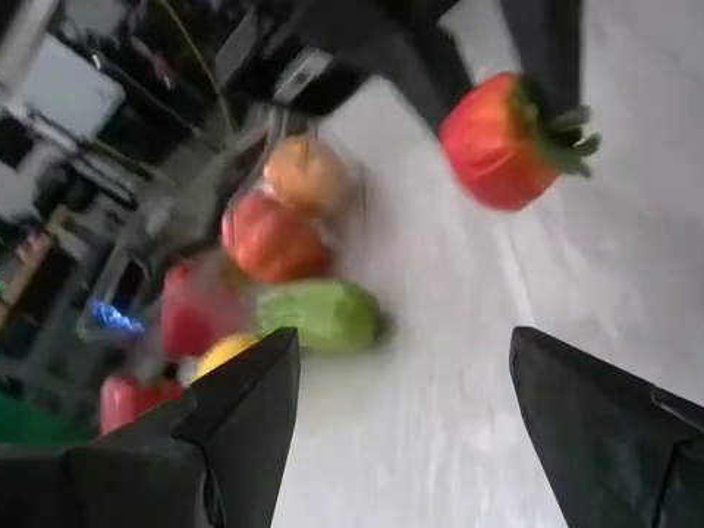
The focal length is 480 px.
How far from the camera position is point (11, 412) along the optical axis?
312.9cm

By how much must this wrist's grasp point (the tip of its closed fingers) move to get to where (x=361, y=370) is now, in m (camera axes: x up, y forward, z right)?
(-0.047, 0.191, -0.006)

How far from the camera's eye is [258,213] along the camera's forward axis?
14.77 inches

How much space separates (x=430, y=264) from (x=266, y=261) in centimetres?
13.3

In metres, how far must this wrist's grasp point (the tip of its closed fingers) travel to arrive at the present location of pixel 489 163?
0.052

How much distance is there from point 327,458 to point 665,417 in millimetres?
244

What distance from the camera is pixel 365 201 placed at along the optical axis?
0.407m

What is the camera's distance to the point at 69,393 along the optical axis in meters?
3.166

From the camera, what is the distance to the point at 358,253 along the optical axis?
1.227ft

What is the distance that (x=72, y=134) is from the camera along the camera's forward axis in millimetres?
4175

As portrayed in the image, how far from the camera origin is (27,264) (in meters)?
3.290

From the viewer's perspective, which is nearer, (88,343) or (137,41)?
(88,343)

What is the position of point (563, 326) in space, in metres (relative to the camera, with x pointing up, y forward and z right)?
(-0.029, 0.218, 0.098)

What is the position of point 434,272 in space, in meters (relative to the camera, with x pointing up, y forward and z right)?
(-0.005, 0.300, 0.053)

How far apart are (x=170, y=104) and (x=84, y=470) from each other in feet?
16.841

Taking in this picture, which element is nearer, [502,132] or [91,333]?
[502,132]

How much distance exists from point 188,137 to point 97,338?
2.339 meters

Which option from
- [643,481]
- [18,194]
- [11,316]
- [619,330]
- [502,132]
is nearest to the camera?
[643,481]

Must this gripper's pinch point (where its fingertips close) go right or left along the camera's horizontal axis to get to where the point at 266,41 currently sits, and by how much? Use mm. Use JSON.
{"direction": "left", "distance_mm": 44}

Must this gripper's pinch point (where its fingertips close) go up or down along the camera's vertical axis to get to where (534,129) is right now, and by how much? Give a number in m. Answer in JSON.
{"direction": "up", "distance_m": 0.053}

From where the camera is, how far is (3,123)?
357.1cm

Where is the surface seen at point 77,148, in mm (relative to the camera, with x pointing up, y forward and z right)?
(1010, 4193, -2411)

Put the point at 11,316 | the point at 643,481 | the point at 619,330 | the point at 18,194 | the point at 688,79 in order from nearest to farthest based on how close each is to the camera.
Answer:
the point at 643,481 → the point at 619,330 → the point at 688,79 → the point at 11,316 → the point at 18,194

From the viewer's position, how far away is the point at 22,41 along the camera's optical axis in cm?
483.7

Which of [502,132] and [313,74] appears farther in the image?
[313,74]

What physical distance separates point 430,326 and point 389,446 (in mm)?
71

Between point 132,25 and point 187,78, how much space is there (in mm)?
573
